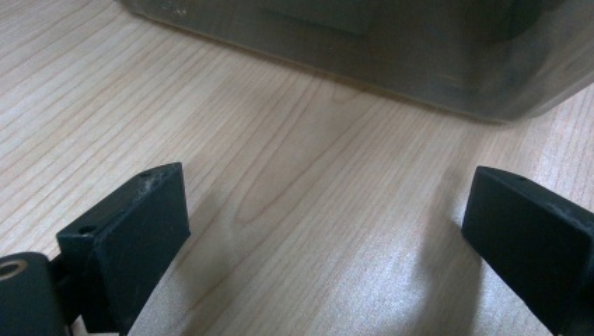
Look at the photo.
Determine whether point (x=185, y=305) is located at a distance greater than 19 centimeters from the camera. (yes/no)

no

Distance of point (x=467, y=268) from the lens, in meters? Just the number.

0.093

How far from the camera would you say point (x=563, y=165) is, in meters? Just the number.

0.109

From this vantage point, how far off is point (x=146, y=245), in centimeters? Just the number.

6.9

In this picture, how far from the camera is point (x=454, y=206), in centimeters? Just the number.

10.2

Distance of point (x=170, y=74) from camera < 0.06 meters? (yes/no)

no

